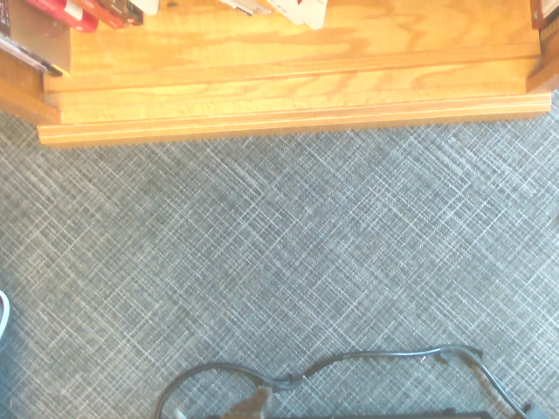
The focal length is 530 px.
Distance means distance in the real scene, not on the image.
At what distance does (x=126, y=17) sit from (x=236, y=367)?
1.992 feet

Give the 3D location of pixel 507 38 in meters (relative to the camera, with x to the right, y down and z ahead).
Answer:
(0.360, -0.265, 0.853)

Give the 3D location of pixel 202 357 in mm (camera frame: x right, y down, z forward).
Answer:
(-138, 269, 934)

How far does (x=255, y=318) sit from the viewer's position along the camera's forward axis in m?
0.934

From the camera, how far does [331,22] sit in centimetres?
86.2

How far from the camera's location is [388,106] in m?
0.873

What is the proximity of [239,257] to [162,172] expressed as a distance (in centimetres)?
20.9

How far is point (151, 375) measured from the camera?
0.936 m

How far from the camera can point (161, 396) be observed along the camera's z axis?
3.074ft

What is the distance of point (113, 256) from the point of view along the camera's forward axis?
0.950 metres

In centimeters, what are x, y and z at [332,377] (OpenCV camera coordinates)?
(8.9, 30.0, 92.1)

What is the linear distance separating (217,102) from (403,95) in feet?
0.998

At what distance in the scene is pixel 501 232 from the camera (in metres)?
0.927

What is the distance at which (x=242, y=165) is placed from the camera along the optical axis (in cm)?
95.4

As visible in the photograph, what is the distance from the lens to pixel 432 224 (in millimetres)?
932

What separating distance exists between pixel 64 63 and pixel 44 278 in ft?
1.244

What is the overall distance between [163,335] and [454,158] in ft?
1.967

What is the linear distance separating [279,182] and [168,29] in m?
0.316
